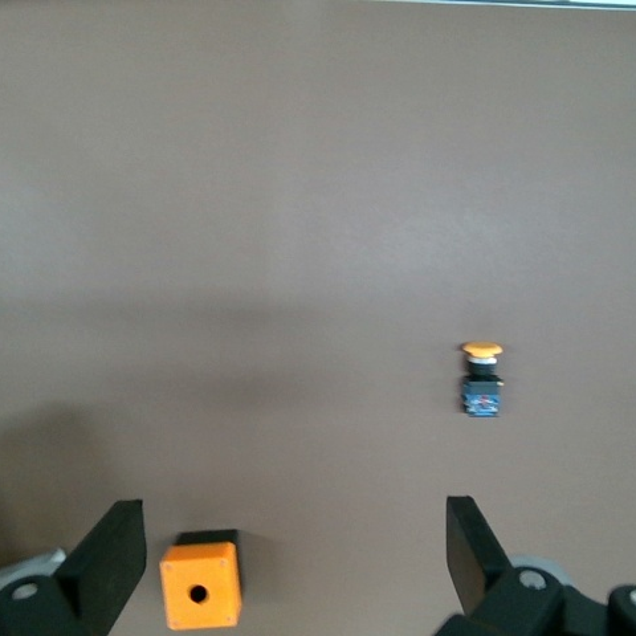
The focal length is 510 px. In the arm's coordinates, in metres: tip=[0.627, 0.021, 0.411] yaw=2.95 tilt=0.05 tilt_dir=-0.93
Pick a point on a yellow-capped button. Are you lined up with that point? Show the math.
Yellow-capped button: pixel (477, 350)
Where the gripper would land: (330, 343)
Error right in the image ~ 0.157 m
Error up in the image ~ -0.005 m
Image right, in the arm's axes = (cos(yaw), sin(yaw)) = (cos(2.95), sin(2.95)) = (-0.982, 0.190)
Image up, in the arm's axes = (-sin(yaw), cos(yaw)) = (-0.190, -0.982)
Move = error right * image right + error up * image up = 0.157 * (-0.982, 0.190) + (-0.005) * (-0.190, -0.982) = (-0.153, 0.035) m
New position = tip + move = (0.627, 0.021) + (-0.153, 0.035) = (0.474, 0.056) m
Length of the move = sqrt((-0.153)**2 + 0.035**2) = 0.157 m
Lined up (within 0.02 m)? 0.157 >= 0.02, so no
